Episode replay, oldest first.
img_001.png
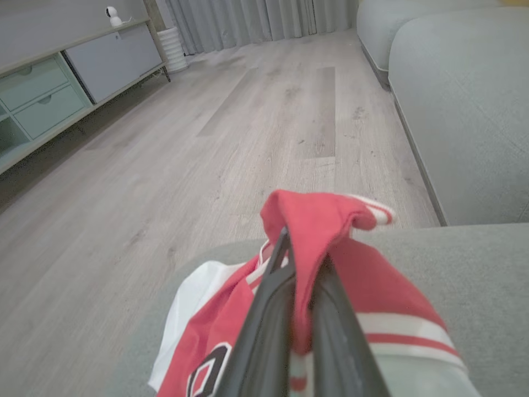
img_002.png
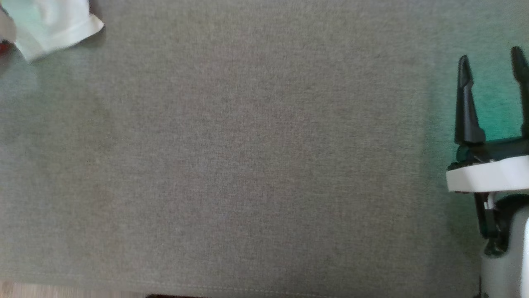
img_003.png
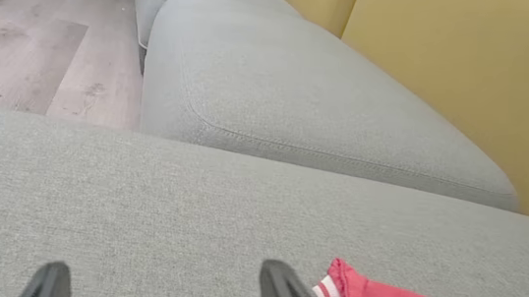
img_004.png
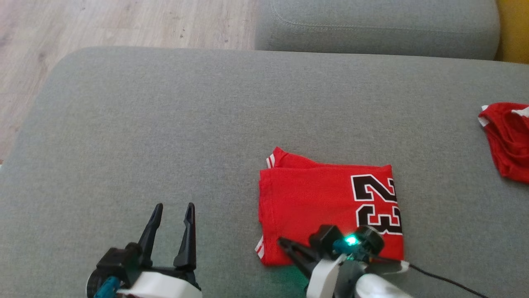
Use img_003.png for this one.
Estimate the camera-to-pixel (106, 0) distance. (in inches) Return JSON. {"value_in": 115.2}
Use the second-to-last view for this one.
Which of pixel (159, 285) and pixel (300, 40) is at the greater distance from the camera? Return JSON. {"value": "pixel (300, 40)"}
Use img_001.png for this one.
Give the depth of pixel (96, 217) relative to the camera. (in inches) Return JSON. {"value_in": 44.2}
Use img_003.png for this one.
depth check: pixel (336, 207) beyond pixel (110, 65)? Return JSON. {"value": false}
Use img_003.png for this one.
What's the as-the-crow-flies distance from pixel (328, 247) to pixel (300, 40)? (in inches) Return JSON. {"value_in": 36.2}
